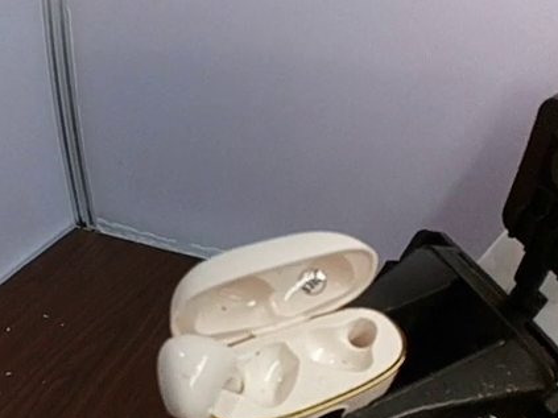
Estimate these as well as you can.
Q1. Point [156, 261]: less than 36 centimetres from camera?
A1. No.

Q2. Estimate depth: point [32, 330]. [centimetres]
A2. Roughly 52.7 centimetres.

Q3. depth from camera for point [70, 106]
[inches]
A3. Roughly 28.6 inches.

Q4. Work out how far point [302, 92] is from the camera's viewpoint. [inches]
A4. Roughly 23.5 inches.

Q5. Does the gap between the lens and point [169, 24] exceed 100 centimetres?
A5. No.

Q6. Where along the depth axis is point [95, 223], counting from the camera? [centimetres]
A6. Roughly 83.1 centimetres.

